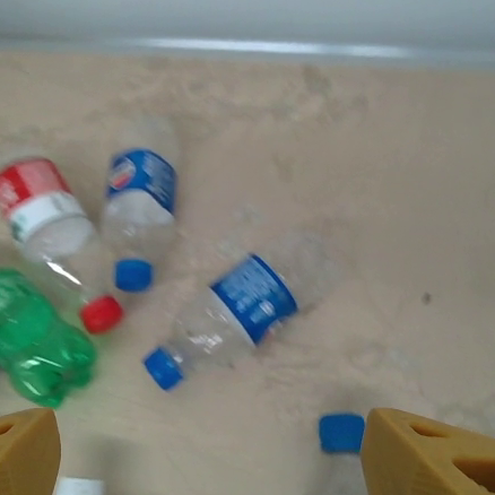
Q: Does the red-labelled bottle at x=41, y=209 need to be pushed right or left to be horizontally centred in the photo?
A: Right.
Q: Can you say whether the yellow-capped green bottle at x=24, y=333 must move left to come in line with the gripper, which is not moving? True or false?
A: False.
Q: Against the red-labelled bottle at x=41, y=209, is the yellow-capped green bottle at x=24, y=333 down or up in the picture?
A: Down.
